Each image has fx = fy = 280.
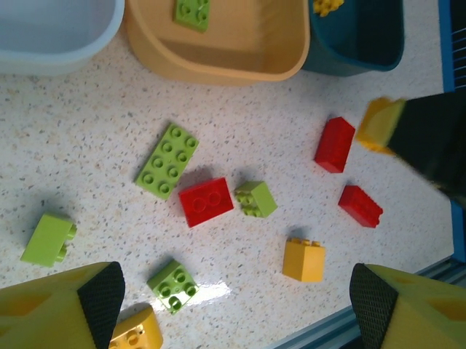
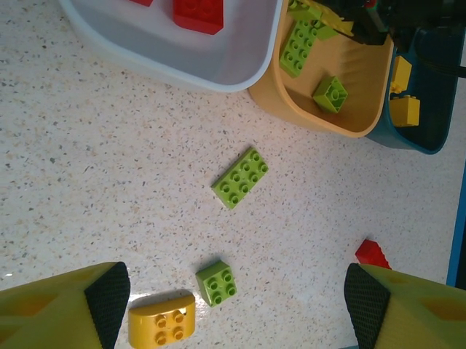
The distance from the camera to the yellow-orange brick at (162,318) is 24.8 cm.
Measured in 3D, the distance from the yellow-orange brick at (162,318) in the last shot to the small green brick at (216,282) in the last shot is 5.7 cm.
